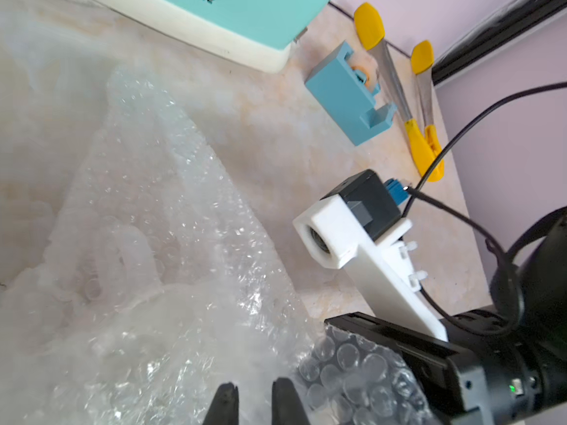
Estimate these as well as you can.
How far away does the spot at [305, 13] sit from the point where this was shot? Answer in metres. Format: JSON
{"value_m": 0.322}
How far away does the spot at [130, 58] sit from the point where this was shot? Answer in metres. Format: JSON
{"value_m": 0.282}
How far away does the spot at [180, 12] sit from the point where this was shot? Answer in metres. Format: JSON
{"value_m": 0.287}
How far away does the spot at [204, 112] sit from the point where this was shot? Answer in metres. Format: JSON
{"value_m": 0.321}
